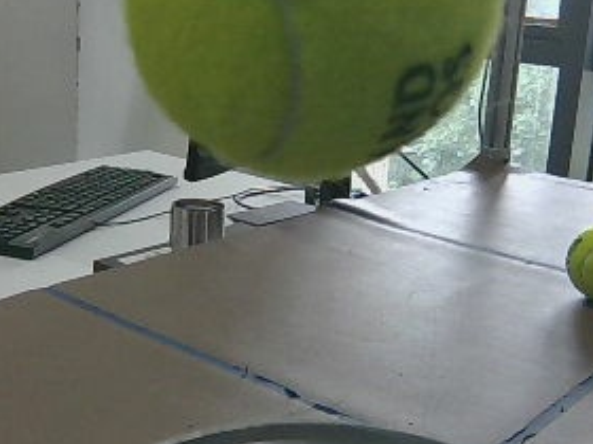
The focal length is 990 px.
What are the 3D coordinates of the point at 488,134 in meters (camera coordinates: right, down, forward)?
(0.270, -0.125, 1.405)

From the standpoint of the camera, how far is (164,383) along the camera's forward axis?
65.4 cm

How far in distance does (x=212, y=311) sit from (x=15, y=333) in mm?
157

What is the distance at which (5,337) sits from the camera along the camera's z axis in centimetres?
70.7

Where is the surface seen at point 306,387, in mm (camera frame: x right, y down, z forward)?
(6, 111, 664)

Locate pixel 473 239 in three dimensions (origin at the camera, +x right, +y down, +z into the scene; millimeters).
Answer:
(185, 19, 1042)

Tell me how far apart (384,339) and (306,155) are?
533 mm

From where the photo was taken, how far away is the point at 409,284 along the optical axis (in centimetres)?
89.0

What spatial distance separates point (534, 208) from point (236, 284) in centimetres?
48.2

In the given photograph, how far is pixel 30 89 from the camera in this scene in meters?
2.528

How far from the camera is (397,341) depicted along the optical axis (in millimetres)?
755

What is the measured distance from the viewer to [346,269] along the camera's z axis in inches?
36.14

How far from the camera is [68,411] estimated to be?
0.607 meters

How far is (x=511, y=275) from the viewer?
0.931 m

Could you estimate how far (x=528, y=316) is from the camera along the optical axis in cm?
83.3

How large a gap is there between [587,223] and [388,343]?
0.479 metres

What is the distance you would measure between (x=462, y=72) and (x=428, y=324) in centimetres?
57.4
